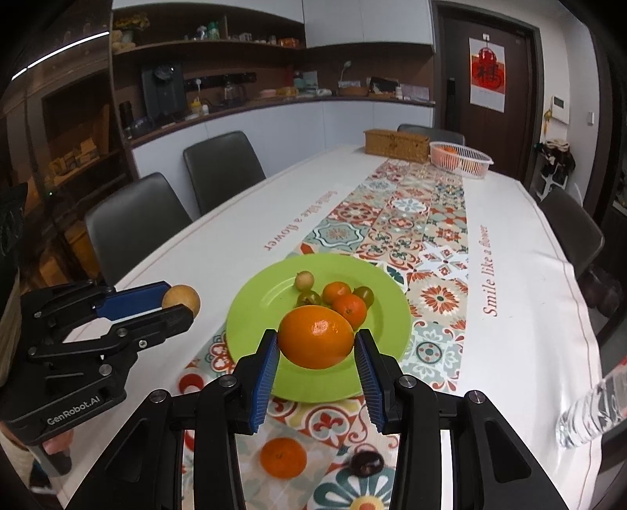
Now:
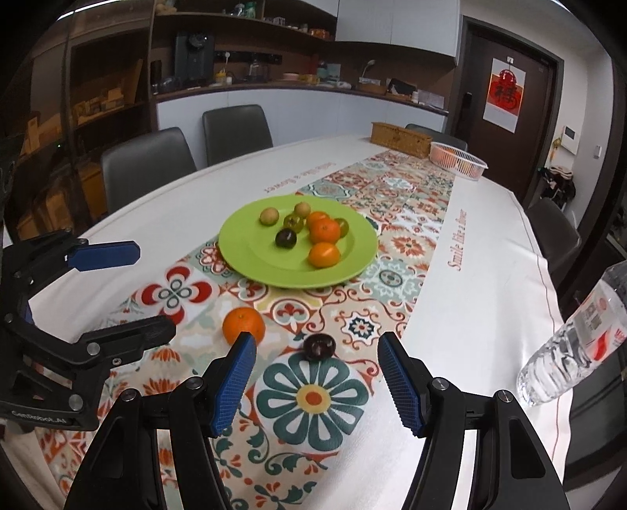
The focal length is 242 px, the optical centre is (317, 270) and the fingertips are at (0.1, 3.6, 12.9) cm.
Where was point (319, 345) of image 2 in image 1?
[368, 467]
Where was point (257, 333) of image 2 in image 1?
[300, 463]
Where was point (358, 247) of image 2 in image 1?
[389, 322]
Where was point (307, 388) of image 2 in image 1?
[359, 500]
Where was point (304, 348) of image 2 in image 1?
[350, 465]
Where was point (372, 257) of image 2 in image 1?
[409, 333]
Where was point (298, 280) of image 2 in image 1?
[330, 386]
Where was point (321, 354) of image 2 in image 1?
[370, 473]
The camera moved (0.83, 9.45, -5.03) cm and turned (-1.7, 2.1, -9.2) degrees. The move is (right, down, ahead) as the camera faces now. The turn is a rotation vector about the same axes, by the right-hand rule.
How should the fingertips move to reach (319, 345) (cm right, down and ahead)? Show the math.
In image 1: (368, 467)
Lens distortion: too large to triangulate
Estimated depth ≈ 20.1 cm
Right of the camera ≈ 0.2 cm
Down from the camera ≈ 6.5 cm
From the fingertips = (right, down, depth) - fingertips = (0.2, 6.5, 20.1) - (0.1, 3.6, 12.9) = (0.1, 2.9, 7.2) cm
Would the fingertips close on that exact spot? no
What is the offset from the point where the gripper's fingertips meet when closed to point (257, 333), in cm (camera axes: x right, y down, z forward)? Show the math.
In image 1: (300, 463)
Lens distortion: too large to triangulate
Estimated depth ≈ 20.2 cm
Right of the camera ≈ -5.2 cm
Down from the camera ≈ 5.5 cm
From the fingertips = (right, down, depth) - fingertips = (-5.2, 5.5, 20.2) - (0.1, 3.6, 12.9) = (-5.3, 1.9, 7.3) cm
Would the fingertips close on that exact spot? no
